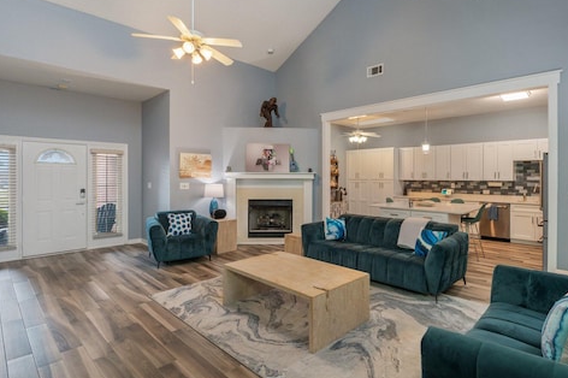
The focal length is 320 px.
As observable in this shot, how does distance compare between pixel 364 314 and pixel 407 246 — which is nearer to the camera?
pixel 364 314

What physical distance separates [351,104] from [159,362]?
491 cm

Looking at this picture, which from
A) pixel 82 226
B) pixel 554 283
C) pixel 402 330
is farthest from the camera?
pixel 82 226

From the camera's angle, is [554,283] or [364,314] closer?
[554,283]

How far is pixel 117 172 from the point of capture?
697cm

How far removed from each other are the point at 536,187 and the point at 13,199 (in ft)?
32.6

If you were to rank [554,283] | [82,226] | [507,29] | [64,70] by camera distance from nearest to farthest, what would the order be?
[554,283] → [507,29] → [64,70] → [82,226]

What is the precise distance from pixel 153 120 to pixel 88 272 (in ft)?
10.2

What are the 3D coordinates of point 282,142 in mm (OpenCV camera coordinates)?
(-3, -983, 6811)

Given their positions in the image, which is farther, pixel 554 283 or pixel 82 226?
pixel 82 226

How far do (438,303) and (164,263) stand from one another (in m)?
4.08

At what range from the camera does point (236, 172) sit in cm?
670

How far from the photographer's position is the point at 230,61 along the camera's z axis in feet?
13.6

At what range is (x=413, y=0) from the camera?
15.8ft

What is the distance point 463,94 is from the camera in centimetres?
429

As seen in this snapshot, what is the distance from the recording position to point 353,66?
19.1 ft

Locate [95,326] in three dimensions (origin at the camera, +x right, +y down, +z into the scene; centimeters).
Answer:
(-173, 128, 325)

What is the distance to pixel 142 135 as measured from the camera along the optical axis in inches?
283

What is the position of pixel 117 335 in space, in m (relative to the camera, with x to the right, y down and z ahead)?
(-1.45, 1.29, 3.06)

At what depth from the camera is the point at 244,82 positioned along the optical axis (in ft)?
23.4

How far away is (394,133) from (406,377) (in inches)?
286

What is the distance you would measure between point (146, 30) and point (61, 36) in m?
1.20

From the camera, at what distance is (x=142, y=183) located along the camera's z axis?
721cm
